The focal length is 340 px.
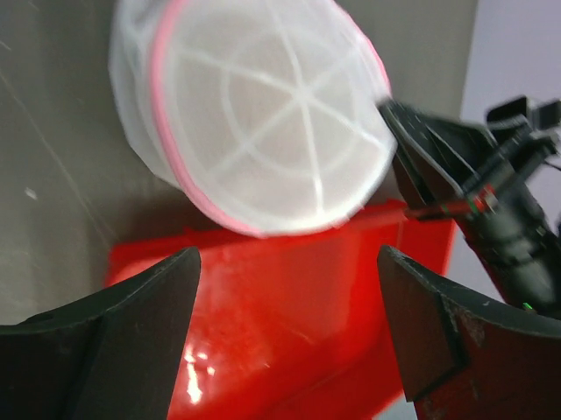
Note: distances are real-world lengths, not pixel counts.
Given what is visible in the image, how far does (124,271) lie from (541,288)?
294 millimetres

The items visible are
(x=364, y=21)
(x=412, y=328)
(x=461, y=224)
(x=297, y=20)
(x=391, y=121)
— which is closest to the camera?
(x=412, y=328)

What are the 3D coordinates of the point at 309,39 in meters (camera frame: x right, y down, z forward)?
(0.015, -0.101, 0.201)

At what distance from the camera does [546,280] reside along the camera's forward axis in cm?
25.4

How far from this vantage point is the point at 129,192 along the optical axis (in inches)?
10.35

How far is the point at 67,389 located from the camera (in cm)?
6.4

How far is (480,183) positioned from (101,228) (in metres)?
0.273

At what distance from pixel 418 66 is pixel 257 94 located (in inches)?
13.91

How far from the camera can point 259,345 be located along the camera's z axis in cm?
39.1

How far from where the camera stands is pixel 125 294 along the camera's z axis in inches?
3.59

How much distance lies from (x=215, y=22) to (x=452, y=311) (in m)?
0.171

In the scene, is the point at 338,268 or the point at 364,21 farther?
the point at 338,268

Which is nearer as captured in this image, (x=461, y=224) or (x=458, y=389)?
(x=458, y=389)

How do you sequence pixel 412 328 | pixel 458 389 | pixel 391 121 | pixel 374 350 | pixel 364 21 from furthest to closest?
1. pixel 374 350
2. pixel 364 21
3. pixel 391 121
4. pixel 412 328
5. pixel 458 389

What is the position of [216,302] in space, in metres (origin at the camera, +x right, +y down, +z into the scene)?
(-0.068, 0.090, 0.336)

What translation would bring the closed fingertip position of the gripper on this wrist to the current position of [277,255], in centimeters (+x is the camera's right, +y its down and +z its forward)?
(-0.9, 2.9, 22.2)

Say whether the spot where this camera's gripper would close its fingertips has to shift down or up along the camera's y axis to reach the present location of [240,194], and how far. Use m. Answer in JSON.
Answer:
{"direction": "up", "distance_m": 0.028}

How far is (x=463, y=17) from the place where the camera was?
491 mm

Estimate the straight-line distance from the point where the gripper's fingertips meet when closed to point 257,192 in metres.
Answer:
0.052

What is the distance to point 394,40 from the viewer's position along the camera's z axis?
410 mm

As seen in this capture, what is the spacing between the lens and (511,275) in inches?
10.31

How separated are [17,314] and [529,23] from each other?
0.722 m

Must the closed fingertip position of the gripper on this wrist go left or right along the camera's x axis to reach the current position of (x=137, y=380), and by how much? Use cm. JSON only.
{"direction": "left", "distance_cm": 4.0}

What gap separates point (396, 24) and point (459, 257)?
1.534 feet

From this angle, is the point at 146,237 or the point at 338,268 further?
the point at 338,268

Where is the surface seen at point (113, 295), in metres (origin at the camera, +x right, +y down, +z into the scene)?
(-0.046, 0.023, 0.091)

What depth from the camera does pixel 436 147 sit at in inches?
9.48
